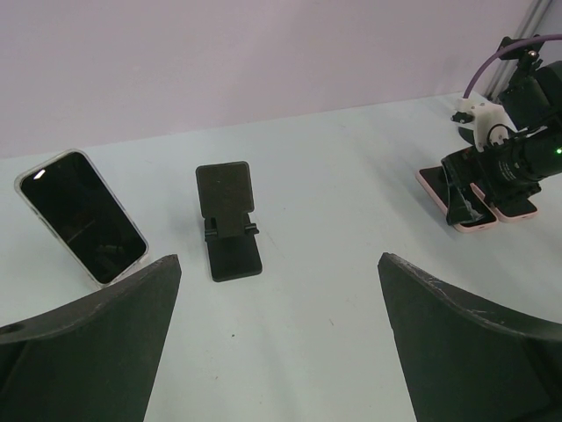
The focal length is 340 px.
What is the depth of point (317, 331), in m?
0.43
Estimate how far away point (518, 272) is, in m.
0.50
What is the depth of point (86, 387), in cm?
7.9
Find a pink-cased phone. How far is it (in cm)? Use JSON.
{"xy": [486, 224], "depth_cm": 54.8}
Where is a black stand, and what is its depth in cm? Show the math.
Location: (223, 184)
Endpoints: (222, 165), (237, 278)
Apparent size = sqrt((237 - 222)^2 + (278 - 165)^2) = 114 px
Real size ≈ 15.5 cm
Distance from the camera = focal length * real size / apparent size = 340 * 15.5 / 114 = 46.2 cm
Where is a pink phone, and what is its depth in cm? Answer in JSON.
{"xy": [523, 210], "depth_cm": 57.5}
